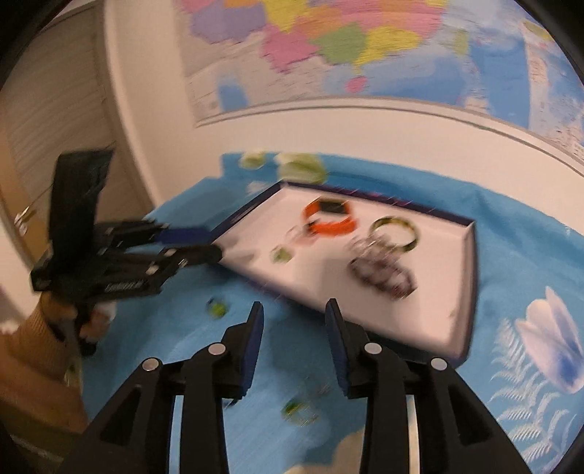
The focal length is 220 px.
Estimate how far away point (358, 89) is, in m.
0.270
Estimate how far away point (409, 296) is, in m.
0.188
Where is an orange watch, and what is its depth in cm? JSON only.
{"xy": [329, 206], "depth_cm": 29.9}
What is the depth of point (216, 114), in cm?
48.4
